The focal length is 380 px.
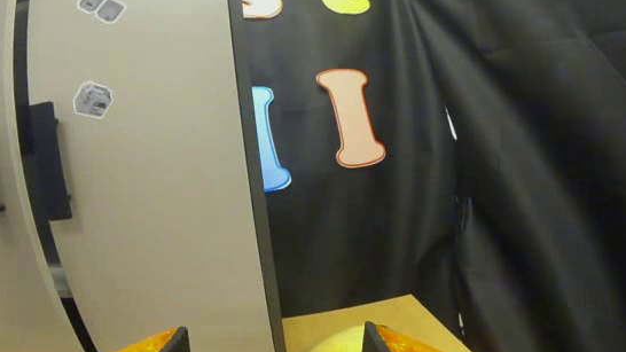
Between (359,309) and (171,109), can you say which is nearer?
(171,109)

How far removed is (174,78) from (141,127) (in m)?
0.07

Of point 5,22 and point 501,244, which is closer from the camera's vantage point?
point 5,22

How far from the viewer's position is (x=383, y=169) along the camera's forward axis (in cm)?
105.1

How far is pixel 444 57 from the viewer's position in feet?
3.38

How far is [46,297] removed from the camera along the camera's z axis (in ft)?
1.06

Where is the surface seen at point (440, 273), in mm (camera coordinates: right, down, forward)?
(423, 357, 1112)

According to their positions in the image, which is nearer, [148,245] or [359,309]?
[148,245]

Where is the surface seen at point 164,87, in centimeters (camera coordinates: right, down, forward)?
(-15.7, -10.8, 35.9)

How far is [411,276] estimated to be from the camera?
1.09 m

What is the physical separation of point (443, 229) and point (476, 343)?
1.468 ft

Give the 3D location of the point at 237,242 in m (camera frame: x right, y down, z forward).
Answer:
(-0.087, 0.089, 0.418)

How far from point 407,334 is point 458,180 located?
557mm

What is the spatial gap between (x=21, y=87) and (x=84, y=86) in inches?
2.97

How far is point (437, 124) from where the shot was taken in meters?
1.08

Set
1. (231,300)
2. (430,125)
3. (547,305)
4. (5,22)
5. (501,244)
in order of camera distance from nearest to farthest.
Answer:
(5,22) → (231,300) → (547,305) → (501,244) → (430,125)

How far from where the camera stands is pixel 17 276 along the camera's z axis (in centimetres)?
31.2

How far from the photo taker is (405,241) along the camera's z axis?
1078mm

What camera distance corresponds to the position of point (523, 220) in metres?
0.83

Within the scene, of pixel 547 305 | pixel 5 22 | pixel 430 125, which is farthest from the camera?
pixel 430 125

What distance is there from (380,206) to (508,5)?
0.74 m

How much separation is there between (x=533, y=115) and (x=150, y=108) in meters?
0.84

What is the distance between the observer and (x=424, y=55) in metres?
1.10
